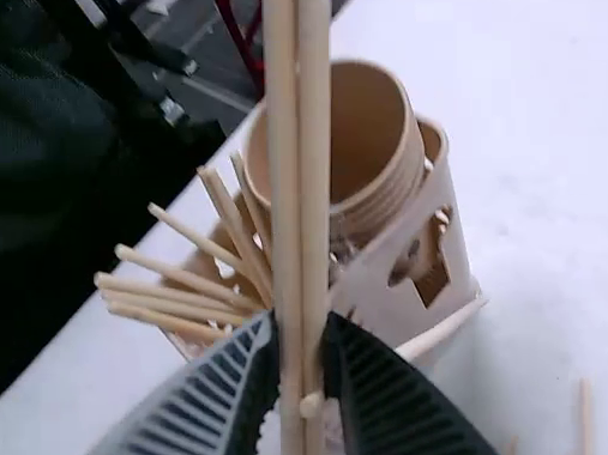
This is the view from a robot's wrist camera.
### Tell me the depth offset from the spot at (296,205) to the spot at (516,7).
Subtracting the depth of the spot at (296,205) from that of the spot at (516,7) gives 342 mm.

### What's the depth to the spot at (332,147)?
The spot at (332,147) lies at roughly 273 mm from the camera.

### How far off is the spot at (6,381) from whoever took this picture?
Measured from the camera, the spot at (6,381) is 715 mm away.

